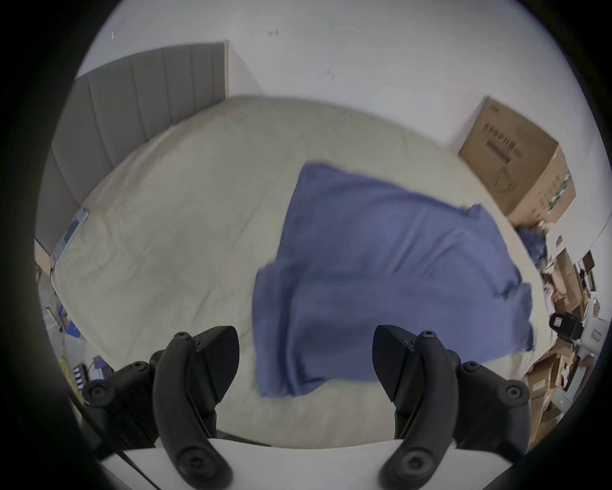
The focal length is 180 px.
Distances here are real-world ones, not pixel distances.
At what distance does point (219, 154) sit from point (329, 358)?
0.425 m

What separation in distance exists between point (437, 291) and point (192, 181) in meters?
0.453

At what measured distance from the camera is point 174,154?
336 mm

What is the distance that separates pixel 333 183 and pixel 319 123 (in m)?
0.357

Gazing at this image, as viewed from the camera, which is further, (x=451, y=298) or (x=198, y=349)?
(x=451, y=298)

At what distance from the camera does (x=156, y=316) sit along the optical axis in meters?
0.148

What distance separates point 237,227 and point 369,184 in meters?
0.259

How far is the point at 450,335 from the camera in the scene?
0.178 metres

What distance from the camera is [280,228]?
243 millimetres

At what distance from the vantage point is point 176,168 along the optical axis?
30.1cm

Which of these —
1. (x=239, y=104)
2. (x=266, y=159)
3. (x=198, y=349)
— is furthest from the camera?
(x=239, y=104)

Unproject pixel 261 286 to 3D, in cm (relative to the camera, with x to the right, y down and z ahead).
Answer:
(-5.0, 4.5, 19.3)

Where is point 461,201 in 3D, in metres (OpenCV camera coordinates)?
(0.466, -0.132, 0.401)

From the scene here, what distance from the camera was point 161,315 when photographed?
0.150 m

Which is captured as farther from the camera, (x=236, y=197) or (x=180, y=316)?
(x=236, y=197)

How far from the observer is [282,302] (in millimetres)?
185

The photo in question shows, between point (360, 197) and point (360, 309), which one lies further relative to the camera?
point (360, 197)

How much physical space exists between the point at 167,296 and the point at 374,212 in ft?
1.065

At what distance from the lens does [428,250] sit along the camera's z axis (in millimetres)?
258

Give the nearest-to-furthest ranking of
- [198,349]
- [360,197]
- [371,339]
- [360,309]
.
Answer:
[198,349] < [371,339] < [360,309] < [360,197]

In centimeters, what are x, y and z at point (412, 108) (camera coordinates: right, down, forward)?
(60.5, -77.9, 71.7)

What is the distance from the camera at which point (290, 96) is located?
792 mm

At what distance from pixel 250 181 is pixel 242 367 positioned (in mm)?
279
